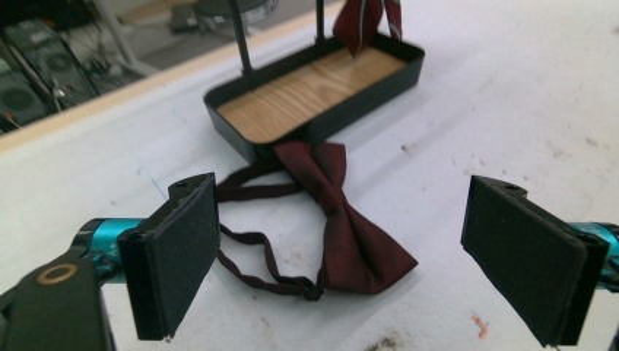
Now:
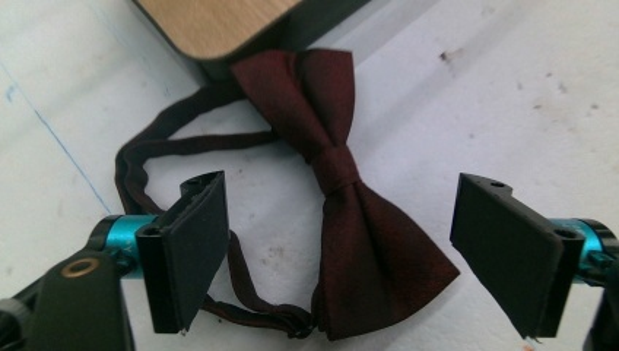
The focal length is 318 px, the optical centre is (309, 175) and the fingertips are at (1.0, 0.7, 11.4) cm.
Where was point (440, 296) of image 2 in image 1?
[405, 278]
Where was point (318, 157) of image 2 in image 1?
[322, 192]
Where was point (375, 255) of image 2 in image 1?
[359, 248]
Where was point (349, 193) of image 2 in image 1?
[341, 210]
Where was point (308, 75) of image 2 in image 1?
[318, 154]
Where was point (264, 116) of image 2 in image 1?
[291, 174]
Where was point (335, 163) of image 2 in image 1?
[332, 193]
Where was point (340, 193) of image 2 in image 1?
[336, 210]
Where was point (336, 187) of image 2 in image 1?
[333, 207]
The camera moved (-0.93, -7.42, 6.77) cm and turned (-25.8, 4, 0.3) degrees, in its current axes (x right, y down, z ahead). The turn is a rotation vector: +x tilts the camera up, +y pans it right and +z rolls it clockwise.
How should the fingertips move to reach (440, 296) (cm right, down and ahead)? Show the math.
Match in image 1: (405, 278)
Lens distortion: small
With the camera's turn undone = (405, 278) rotated by (25.8, -4, -0.3) degrees = (378, 130)
Parallax in y = 130 - 296 = -166 px
Pixels from centre = 130 - 175 = -45 px
Depth = (focal length * move down - pixels from centre * move ahead) / parallax = (318 * (-7.42) - (-45) * 6.77) / (-166) = (-2359.56 - (-304.65)) / (-166) = -2054.91 / (-166) = 12.4 cm
Right of the camera = (x - centre x) * depth / focal length = (440 - 309) * 12.4 / 318 = 5.1 cm
Down from the camera = (y - centre y) * depth / focal length = (296 - 175) * 12.4 / 318 = 4.7 cm
Offset = (right, down, depth) - fingertips = (5.1, 4.7, 12.4) - (1.0, 0.7, 11.4) = (4.1, 4.0, 1.0) cm
Between the fingers? no
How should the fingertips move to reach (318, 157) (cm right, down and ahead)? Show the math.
Match in image 1: (322, 192)
Lens distortion: small
With the camera's turn undone = (322, 192) rotated by (25.8, -4, -0.3) degrees = (299, 42)
Parallax in y = 42 - 157 = -115 px
Pixels from centre = 42 - 175 = -133 px
Depth = (focal length * move down - pixels from centre * move ahead) / parallax = (318 * (-7.42) - (-133) * 6.77) / (-115) = (-2359.56 - (-900.41)) / (-115) = -1459.15 / (-115) = 12.7 cm
Right of the camera = (x - centre x) * depth / focal length = (318 - 309) * 12.7 / 318 = 0.4 cm
Down from the camera = (y - centre y) * depth / focal length = (157 - 175) * 12.7 / 318 = -0.7 cm
Offset = (right, down, depth) - fingertips = (0.4, -0.7, 12.7) - (1.0, 0.7, 11.4) = (-0.6, -1.4, 1.3) cm
Between the fingers? no
